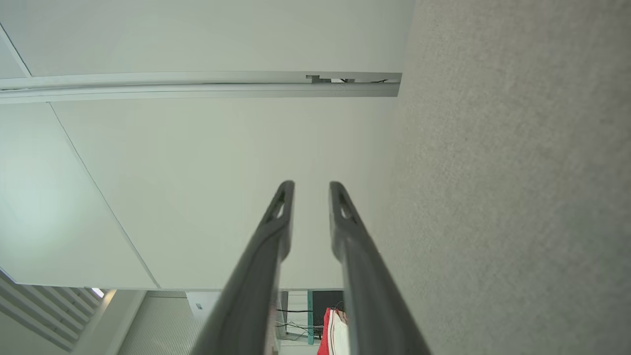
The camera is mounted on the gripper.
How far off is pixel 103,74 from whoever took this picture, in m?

0.616 meters.

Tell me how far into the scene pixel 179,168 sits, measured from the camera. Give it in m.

0.793 meters.

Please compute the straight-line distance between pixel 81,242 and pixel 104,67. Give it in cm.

81.9 centimeters.

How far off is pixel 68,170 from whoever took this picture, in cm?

77.8 centimeters.

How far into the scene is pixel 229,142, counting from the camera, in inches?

29.2 inches.

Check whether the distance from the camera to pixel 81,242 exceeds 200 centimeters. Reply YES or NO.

NO.

